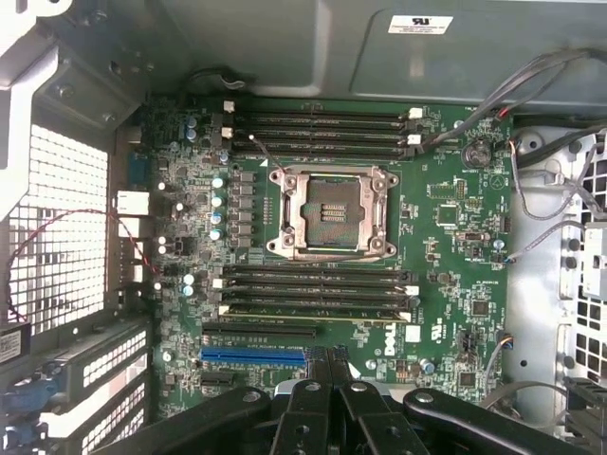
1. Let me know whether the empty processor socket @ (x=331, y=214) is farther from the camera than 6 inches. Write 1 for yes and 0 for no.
1
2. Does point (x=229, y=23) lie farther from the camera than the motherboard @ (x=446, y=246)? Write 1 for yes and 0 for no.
0
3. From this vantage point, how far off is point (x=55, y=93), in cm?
Roughly 18.9 centimetres from the viewpoint.
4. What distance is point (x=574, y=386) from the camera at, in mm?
Maybe 267 millimetres.
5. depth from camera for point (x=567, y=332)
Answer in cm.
31.4 centimetres or so.
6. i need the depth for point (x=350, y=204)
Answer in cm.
It's roughly 30.0 centimetres from the lens.
